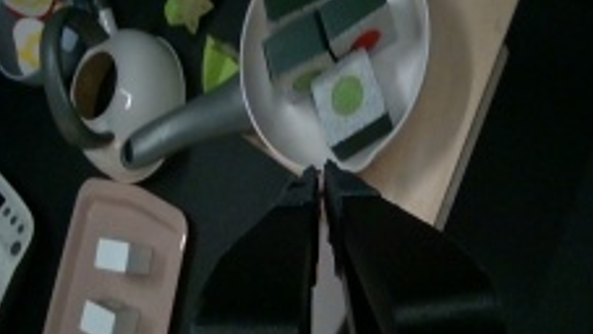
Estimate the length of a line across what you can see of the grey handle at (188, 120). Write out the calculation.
Actual size ≈ 8.0 cm
Opposite edges: (127, 142), (240, 103)
Size in pixels = √((240 − 127)² + (142 − 103)²) = 120 px
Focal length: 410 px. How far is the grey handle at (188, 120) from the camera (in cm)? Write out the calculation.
Depth = focal length × actual size ÷ size in pixels = 410 × 8.0 ÷ 120 = 27.3 cm
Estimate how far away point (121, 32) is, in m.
0.428
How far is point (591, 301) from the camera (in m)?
0.297
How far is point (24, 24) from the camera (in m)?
0.483
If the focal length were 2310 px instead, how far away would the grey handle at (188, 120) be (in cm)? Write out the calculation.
Depth = focal length × actual size ÷ size in pixels = 2310 × 8.0 ÷ 120 = 154.0 cm
